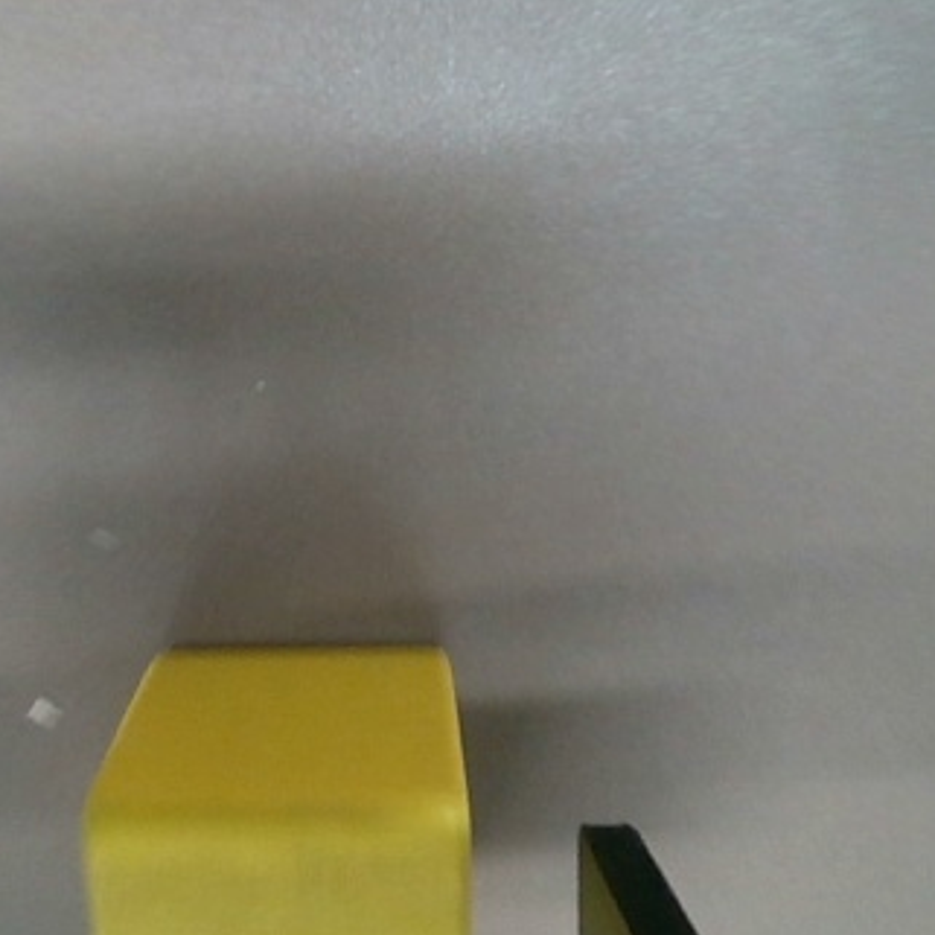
Measured left/right from the fingertips, the yellow block at 278,805 sits 0.5 cm to the right.
Seen from the wrist camera, the yellow block at 278,805 sits off the gripper axis vertically, at 1.4 cm up.
